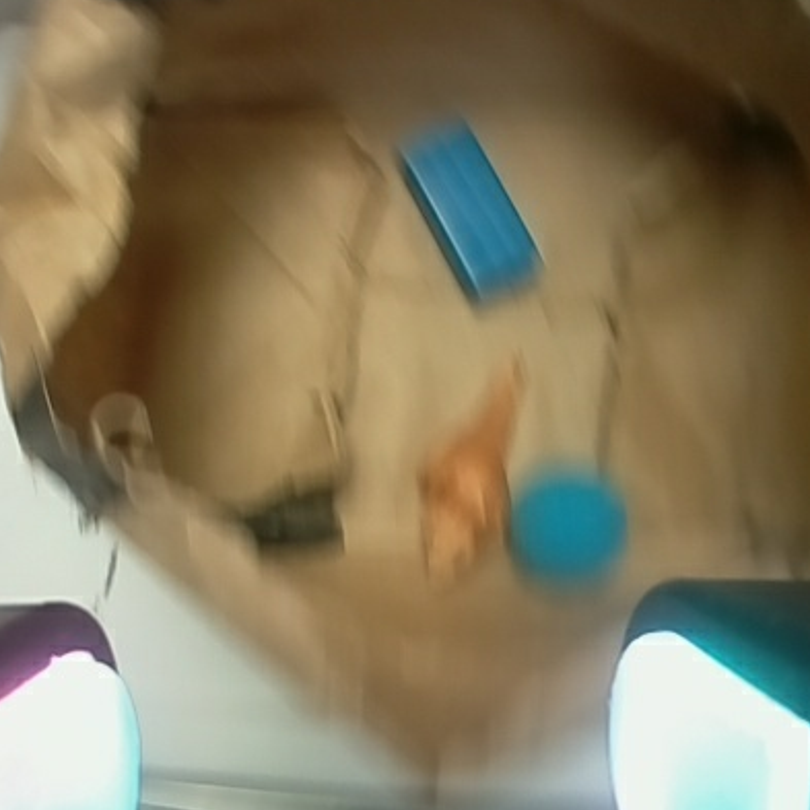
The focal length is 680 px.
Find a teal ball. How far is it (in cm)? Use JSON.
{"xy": [569, 526], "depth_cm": 22.6}
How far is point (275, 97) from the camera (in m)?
0.27
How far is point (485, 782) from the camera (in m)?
0.25
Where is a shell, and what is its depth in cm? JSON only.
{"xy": [464, 485], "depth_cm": 23.5}
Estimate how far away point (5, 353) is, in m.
0.14
